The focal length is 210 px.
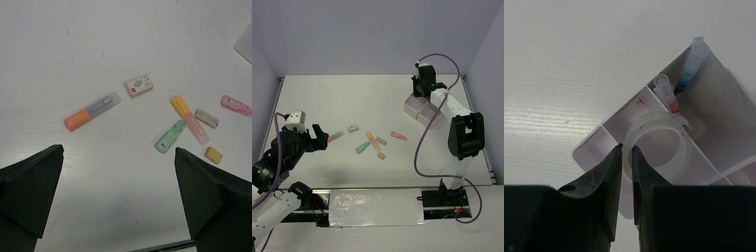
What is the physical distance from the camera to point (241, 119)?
478mm

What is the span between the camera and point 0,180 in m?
0.082

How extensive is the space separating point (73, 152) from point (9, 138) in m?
0.111

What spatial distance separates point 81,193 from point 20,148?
129 millimetres

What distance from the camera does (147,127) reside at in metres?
0.417

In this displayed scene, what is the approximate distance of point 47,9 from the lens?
43.5 centimetres

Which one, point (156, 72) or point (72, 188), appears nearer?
point (72, 188)

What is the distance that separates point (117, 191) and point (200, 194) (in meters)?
0.292

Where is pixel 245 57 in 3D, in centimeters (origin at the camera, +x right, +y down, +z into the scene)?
(30.8, -17.5, 52.9)

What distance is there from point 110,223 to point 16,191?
0.302 m

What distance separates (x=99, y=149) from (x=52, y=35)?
0.254 m

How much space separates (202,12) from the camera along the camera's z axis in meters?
0.540

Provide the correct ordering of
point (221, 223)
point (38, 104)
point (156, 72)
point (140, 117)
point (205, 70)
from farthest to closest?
1. point (205, 70)
2. point (156, 72)
3. point (140, 117)
4. point (38, 104)
5. point (221, 223)

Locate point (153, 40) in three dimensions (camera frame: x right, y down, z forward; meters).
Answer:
(0.063, -0.199, 0.478)

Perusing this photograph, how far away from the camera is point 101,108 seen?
393mm

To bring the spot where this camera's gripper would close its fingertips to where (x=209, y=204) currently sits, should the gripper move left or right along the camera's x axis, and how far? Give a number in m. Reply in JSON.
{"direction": "right", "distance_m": 0.041}

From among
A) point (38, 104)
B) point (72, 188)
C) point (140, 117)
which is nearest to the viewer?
point (72, 188)

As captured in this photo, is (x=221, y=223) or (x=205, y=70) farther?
(x=205, y=70)

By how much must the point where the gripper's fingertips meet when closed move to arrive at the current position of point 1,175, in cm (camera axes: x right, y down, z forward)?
(-4.8, 0.3, -6.2)

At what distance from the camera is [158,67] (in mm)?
461

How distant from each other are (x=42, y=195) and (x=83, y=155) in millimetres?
262

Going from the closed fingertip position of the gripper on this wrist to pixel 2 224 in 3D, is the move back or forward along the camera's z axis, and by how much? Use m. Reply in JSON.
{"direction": "back", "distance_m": 0.071}

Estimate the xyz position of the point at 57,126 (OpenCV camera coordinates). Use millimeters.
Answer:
(-125, 2, 376)

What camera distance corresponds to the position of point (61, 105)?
38.8cm

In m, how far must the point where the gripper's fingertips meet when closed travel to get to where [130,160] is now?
0.247

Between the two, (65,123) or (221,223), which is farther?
(65,123)

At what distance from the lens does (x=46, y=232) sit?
0.328 meters
